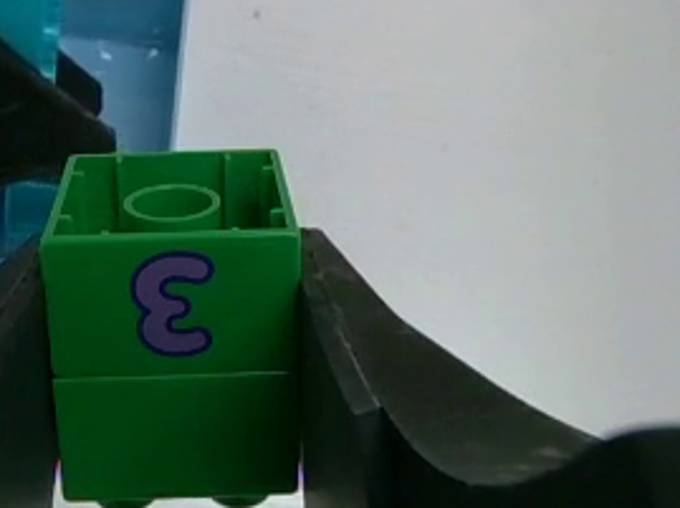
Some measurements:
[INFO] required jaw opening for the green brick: 0.032 metres
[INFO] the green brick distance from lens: 0.127 metres
